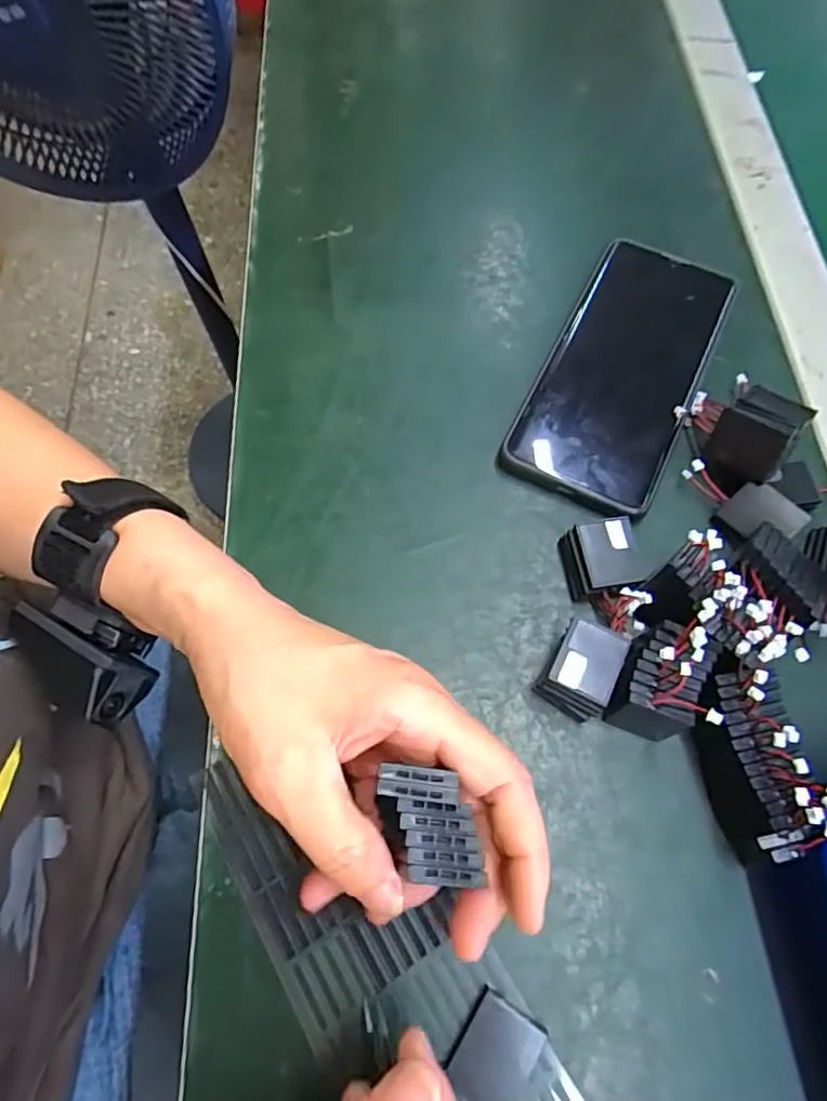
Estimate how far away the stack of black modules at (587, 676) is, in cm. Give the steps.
Opposite edges: (610, 630), (561, 712)
True span across the line of sight ≈ 4.0 cm
Apparent span = √((610 - 561)² + (712 - 630)²) = 96 px
Focal length ≈ 610 px
Distance from the camera = focal length · true span / apparent span = 610 · 4.0 / 96 = 25.4 cm
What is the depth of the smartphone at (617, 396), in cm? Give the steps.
Opposite edges: (664, 252), (565, 495)
True span across the line of sight ≈ 13.8 cm
Apparent span = √((664 - 565)² + (495 - 252)²) = 262 px
Distance from the camera = focal length · true span / apparent span = 610 · 13.8 / 262 = 32.1 cm
